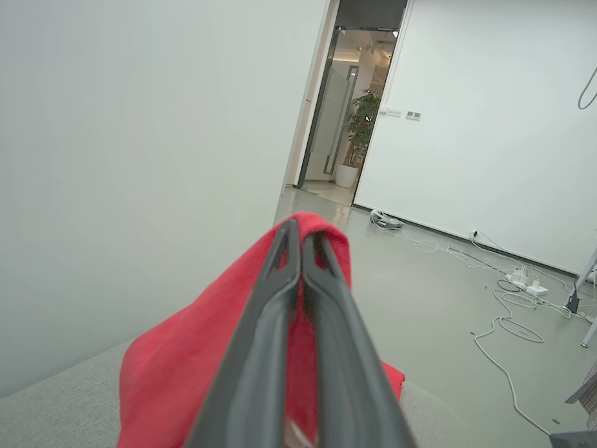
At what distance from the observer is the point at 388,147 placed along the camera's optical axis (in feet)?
12.781

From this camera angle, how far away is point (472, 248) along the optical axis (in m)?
3.533

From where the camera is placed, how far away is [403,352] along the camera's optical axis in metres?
1.357

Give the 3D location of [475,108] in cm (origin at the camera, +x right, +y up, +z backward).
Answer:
(194.4, 126.3, -340.4)

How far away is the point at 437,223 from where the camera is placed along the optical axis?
12.491 feet

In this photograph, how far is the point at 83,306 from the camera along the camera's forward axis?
646mm

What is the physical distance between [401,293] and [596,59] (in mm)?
3133

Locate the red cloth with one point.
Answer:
(181,366)

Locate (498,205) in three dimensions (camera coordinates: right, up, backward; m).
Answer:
(2.217, 0.206, -3.491)

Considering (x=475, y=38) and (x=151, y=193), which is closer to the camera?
(x=151, y=193)

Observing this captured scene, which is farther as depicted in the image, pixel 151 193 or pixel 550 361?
pixel 550 361

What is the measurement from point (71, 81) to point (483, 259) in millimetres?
3574

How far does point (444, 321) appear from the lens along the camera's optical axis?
1716 mm

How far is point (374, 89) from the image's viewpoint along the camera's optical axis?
4.353 metres

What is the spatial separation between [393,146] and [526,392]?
306.2 cm

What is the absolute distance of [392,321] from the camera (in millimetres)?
1588

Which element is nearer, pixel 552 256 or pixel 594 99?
pixel 594 99

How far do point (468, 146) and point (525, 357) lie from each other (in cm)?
260.7
